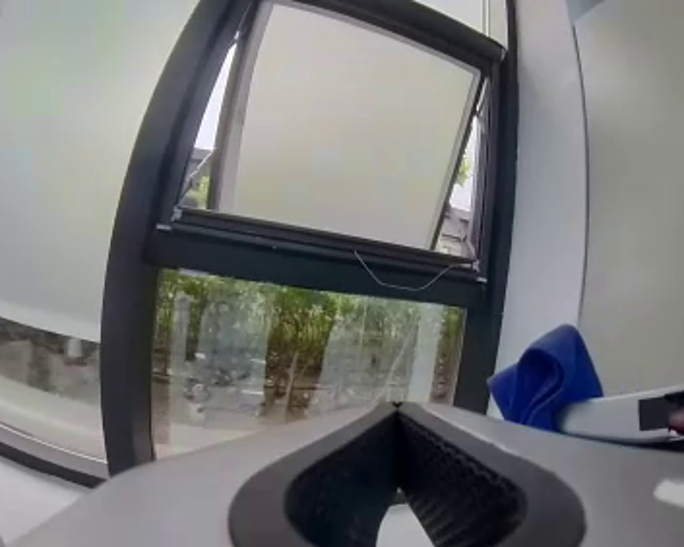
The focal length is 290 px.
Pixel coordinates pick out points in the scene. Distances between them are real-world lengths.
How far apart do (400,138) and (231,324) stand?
791 millimetres

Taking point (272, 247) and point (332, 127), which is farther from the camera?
point (332, 127)

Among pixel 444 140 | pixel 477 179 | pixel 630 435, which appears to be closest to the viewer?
pixel 630 435

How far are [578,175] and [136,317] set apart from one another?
1.060m

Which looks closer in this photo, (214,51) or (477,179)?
(214,51)

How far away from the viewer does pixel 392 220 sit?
978mm

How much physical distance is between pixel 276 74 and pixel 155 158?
0.479 meters

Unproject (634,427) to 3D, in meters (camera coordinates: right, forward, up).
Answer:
(0.166, 0.108, -0.095)

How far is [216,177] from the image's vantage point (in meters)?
0.901

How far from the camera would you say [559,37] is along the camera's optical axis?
57.6 centimetres

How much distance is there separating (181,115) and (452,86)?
0.868 m

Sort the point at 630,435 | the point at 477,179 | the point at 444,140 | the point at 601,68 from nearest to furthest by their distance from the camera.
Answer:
the point at 630,435 → the point at 601,68 → the point at 477,179 → the point at 444,140

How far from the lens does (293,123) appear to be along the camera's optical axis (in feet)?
2.836

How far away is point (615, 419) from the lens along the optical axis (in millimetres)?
120

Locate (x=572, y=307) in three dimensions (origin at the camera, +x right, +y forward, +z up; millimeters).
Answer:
(500, 517, -79)

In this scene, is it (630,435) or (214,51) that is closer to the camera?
(630,435)

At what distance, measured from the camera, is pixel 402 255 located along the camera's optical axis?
28.18 inches

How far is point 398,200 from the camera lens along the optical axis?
967 mm

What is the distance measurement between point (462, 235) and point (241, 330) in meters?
0.752

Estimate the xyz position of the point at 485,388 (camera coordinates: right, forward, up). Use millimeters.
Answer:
(394, 730, -332)

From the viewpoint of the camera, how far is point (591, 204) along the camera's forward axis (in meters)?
0.491

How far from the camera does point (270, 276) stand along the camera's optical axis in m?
0.672

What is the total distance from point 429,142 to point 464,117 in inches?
6.90
